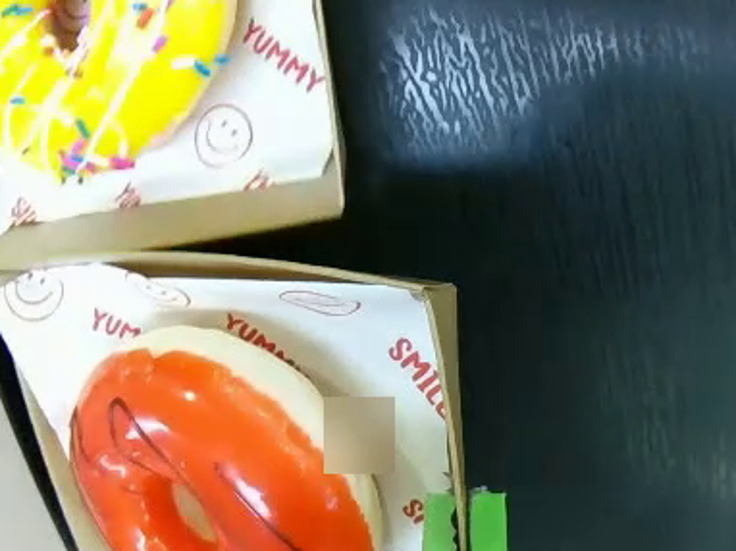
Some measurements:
Input: Let me know how far beyond the yellow donut @ x=93, y=20 the spot at pixel x=79, y=474 sits along the viewing direction. I need it in m. Return JSON.
Output: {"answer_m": 0.026}
Input: Where along the depth axis is the spot at pixel x=270, y=52, counting from the camera, in m? Return JSON.
Output: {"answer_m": 0.169}
Input: Range to the spot at pixel x=35, y=168, in m? Return JSON.
Output: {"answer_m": 0.177}
Input: Given the spot at pixel x=719, y=347 and the spot at pixel x=143, y=392, return the one closer to the camera. Return JSON.
Output: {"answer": "spot at pixel x=143, y=392"}
